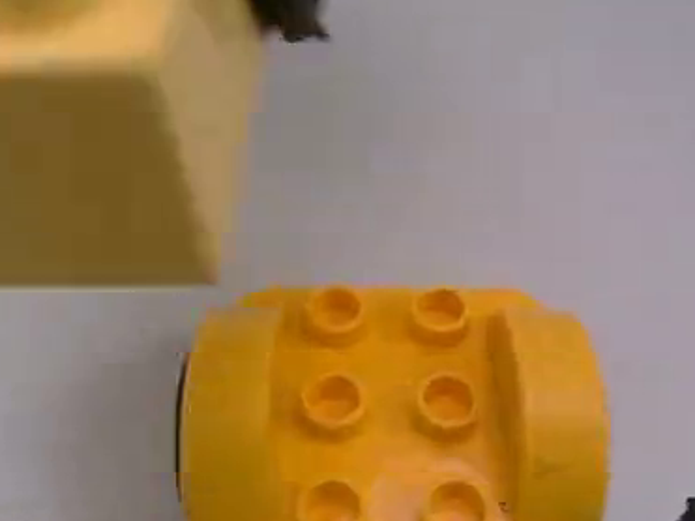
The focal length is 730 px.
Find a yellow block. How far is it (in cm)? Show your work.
Pixel: (392, 478)
Edge pixels: (188, 514), (600, 514)
Apparent size = 600 − 188 = 412 px
True size ≈ 5.3 cm
Distance from the camera = focal length × true size ÷ apparent size = 730 × 5.3 ÷ 412 = 9.4 cm
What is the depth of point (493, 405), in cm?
10.5
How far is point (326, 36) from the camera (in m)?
0.206
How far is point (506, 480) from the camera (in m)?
0.099
